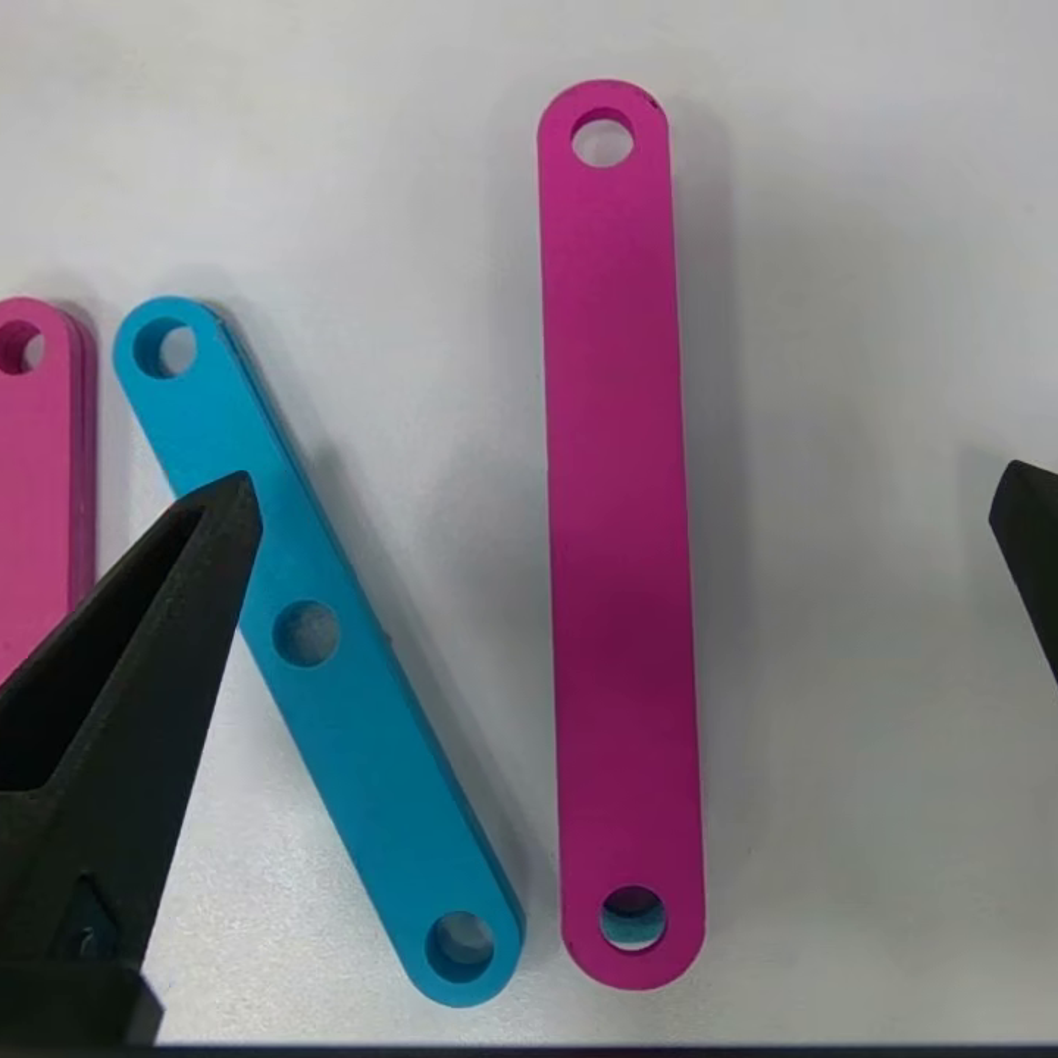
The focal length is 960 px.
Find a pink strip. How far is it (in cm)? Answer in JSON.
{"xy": [620, 587], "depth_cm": 13.6}
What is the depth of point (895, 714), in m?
0.141
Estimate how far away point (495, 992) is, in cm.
13.5
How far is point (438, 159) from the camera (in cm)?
15.9
